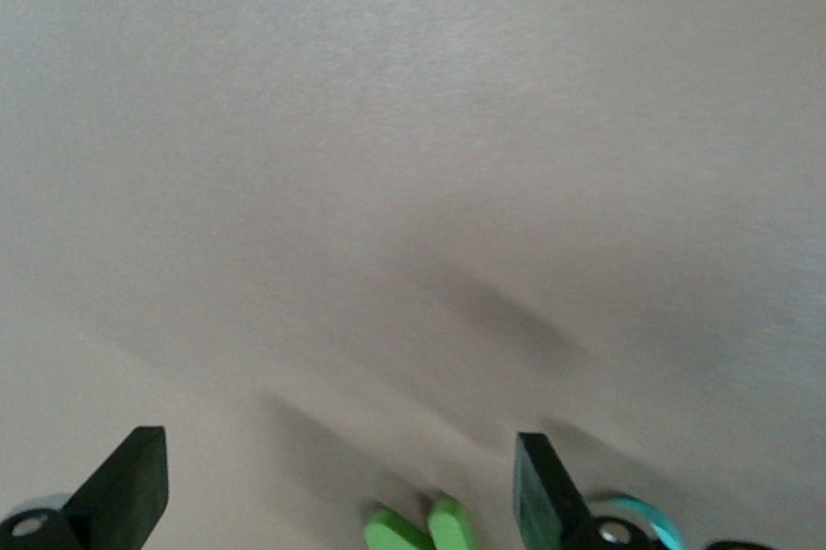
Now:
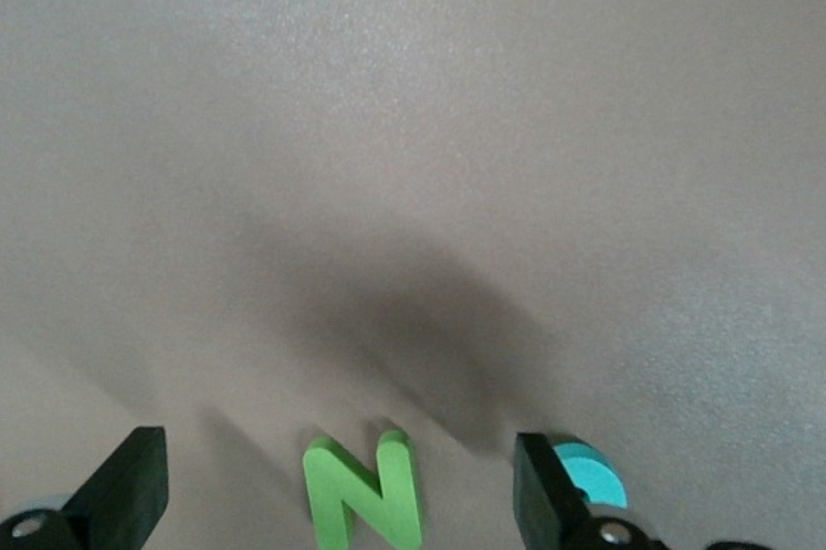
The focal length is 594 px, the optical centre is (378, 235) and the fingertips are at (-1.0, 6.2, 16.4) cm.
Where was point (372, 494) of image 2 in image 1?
out of view
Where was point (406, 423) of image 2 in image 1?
[457, 491]
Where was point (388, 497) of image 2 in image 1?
out of view
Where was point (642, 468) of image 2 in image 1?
[706, 523]
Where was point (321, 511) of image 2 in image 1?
out of view
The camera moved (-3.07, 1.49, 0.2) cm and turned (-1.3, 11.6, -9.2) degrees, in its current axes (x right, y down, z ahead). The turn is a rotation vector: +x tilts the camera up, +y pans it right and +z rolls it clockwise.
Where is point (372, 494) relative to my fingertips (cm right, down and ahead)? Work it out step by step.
Same point in image 1: out of view, so can't triangulate
Estimated depth: about 16.0 cm
Right of the camera = (x - centre x) * depth / focal length = (372 - 378) * 16.0 / 594 = -0.2 cm
Down from the camera = (y - centre y) * depth / focal length = (494 - 235) * 16.0 / 594 = 7.0 cm
Offset = (right, down, depth) - fingertips = (-0.2, 7.0, 16.0) - (-1.0, 6.2, 16.4) = (0.8, 0.8, -0.4) cm
Between the fingers? yes
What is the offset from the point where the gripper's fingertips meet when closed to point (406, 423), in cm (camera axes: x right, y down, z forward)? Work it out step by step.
Same point in image 1: (457, 491)
Lens distortion: small
Without the rotation = (457, 491) rotated by (1.3, -11.6, 9.2) degrees = (296, 475)
Disparity in x = 296 - 406 = -110 px
Pixels from centre = 296 - 378 = -82 px
Depth = (focal length * move right - pixels from centre * move ahead) / disparity = (594 * (-3.07) - (-82) * 0.2) / (-110) = (-1823.58 - (-16.4)) / (-110) = -1807.18 / (-110) = 16.4 cm
Right of the camera = (x - centre x) * depth / focal length = (406 - 378) * 16.4 / 594 = 0.8 cm
Down from the camera = (y - centre y) * depth / focal length = (423 - 235) * 16.4 / 594 = 5.2 cm
Offset = (right, down, depth) - fingertips = (0.8, 5.2, 16.4) - (-1.0, 6.2, 16.4) = (1.8, -1.0, 0.0) cm
Between the fingers? yes
